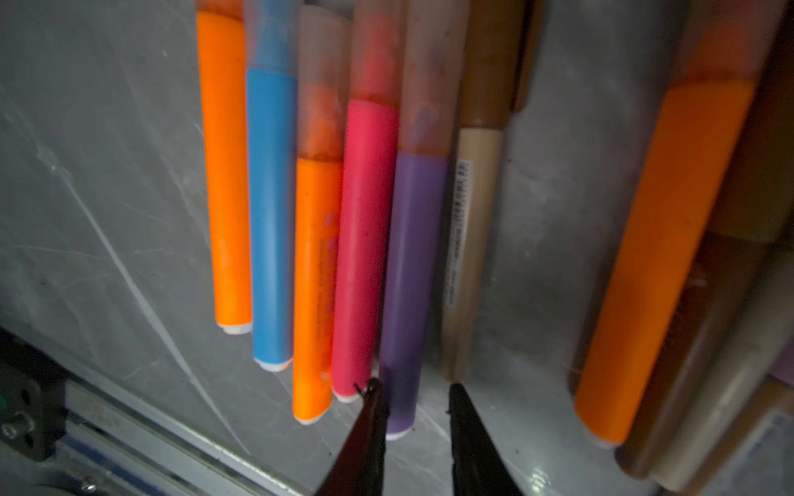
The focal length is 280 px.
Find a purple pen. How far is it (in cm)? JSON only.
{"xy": [436, 17], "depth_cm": 7.0}
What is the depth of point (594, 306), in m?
0.089
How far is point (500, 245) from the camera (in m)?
0.089
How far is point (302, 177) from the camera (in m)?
0.083
